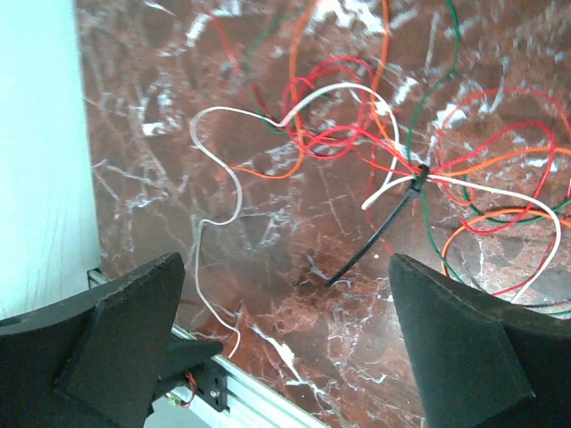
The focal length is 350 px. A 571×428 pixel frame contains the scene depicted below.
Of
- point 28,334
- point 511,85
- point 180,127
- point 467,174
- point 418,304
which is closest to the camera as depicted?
point 28,334

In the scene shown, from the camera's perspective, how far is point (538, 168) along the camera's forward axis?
0.705ft

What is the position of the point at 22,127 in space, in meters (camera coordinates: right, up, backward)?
(-0.424, 0.142, -0.554)

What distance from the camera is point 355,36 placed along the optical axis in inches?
10.65

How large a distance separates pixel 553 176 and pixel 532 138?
0.026m

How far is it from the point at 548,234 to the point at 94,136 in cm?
61.6

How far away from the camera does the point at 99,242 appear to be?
2.093 feet

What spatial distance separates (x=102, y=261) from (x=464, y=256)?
2.043ft

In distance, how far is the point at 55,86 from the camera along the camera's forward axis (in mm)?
572

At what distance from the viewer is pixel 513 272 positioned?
234 millimetres

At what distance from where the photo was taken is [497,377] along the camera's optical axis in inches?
2.81

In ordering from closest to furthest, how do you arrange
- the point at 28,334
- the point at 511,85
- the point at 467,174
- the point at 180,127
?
the point at 28,334 < the point at 511,85 < the point at 467,174 < the point at 180,127

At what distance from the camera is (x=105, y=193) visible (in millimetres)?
586

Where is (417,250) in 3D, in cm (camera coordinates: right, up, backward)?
(10.1, -2.6, -27.3)

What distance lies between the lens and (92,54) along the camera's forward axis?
0.524 metres

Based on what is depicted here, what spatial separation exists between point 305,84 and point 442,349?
0.262m

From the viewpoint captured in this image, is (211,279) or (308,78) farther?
(211,279)

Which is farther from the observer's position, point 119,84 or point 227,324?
point 119,84

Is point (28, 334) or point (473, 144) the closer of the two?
point (28, 334)

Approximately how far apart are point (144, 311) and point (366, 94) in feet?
0.762

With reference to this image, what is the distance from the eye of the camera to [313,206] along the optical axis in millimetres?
327

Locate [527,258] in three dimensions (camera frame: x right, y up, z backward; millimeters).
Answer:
(157, -27, -227)

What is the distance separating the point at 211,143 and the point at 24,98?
0.376 meters
